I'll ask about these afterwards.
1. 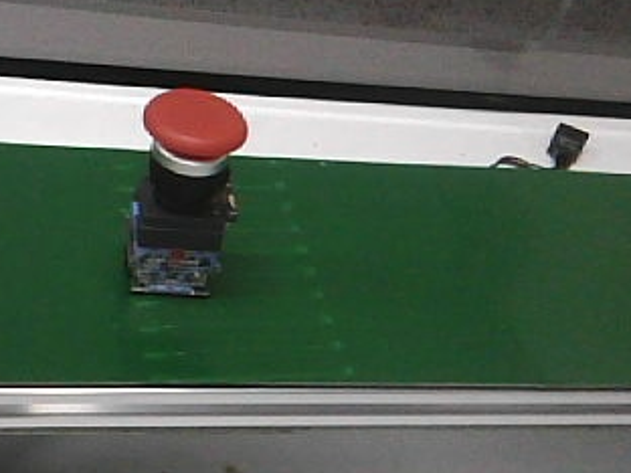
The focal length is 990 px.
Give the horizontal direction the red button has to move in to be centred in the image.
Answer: right
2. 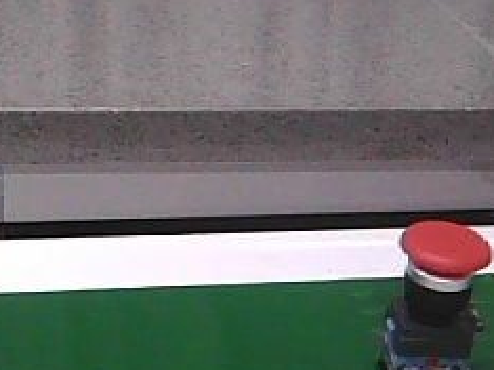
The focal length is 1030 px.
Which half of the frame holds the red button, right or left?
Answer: right
